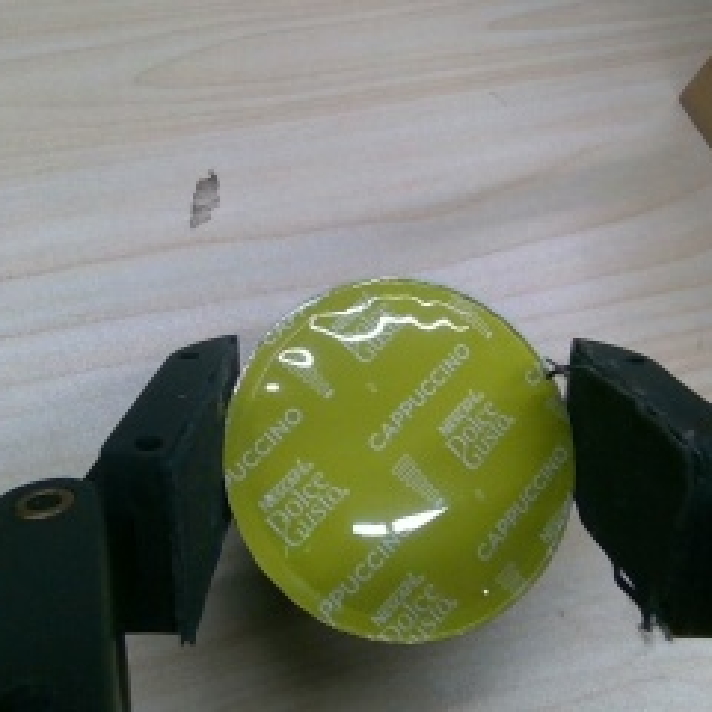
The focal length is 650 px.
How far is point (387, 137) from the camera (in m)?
0.164
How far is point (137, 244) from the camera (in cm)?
14.4
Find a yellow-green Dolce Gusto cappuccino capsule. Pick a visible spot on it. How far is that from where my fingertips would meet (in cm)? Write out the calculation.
Where the fingertips would meet: at (405, 399), depth ~ 11.4 cm
Yellow-green Dolce Gusto cappuccino capsule: at (399, 452), depth ~ 8.4 cm
Ahead = object depth - fingertip depth = 8.4 - 11.4 = -3.0 cm
Right of the fingertips ~ -0.3 cm
Down from the fingertips ~ 0.5 cm
Distance = sqrt(ahead**2 + right**2 + down**2) = sqrt((-3.0)**2 + (-0.3)**2 + 0.5**2) = 3.1 cm
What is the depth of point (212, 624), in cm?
11.5
